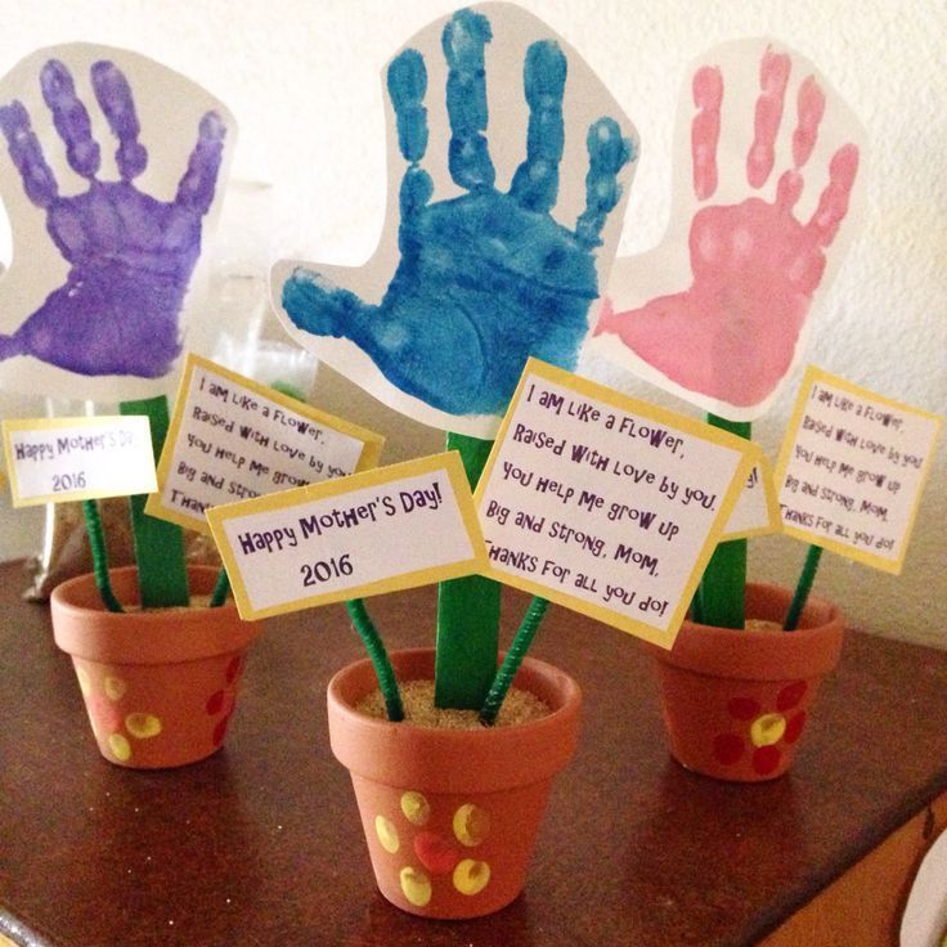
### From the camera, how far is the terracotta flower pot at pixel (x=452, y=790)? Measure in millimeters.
about 459 millimeters

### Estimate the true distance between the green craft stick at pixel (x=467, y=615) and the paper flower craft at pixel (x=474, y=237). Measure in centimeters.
about 12.0 centimeters

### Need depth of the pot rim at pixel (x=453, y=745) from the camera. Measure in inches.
about 17.9 inches

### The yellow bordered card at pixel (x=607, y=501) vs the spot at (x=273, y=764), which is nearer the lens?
the yellow bordered card at pixel (x=607, y=501)

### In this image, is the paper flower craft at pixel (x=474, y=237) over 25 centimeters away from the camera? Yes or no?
yes

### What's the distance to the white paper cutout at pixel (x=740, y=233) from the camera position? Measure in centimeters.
about 53.9 centimeters

